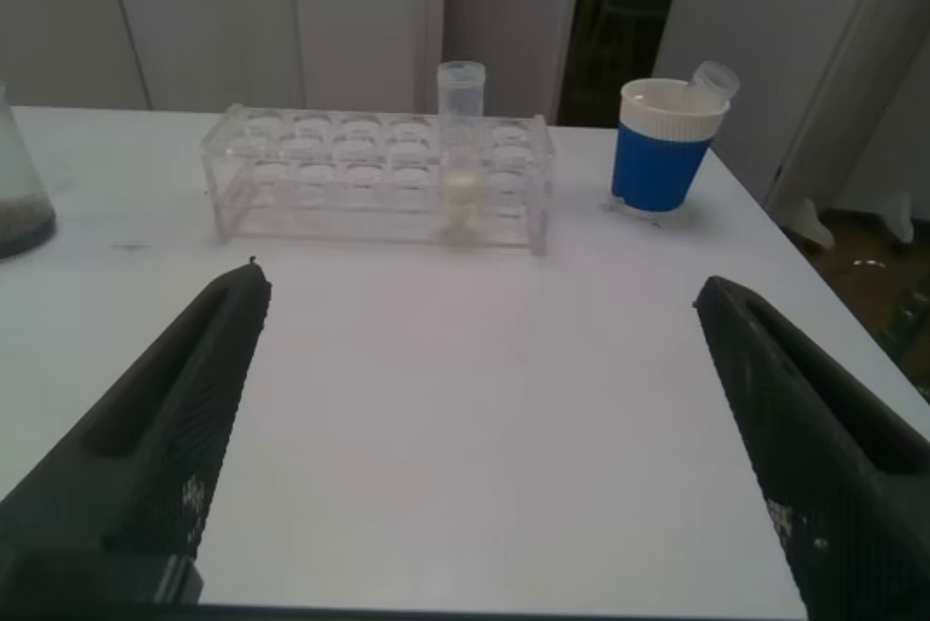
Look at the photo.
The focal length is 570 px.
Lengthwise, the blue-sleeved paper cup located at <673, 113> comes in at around ten centimetres.
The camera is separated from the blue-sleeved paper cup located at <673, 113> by thirty-nine centimetres.
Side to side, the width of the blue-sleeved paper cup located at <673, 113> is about six centimetres.
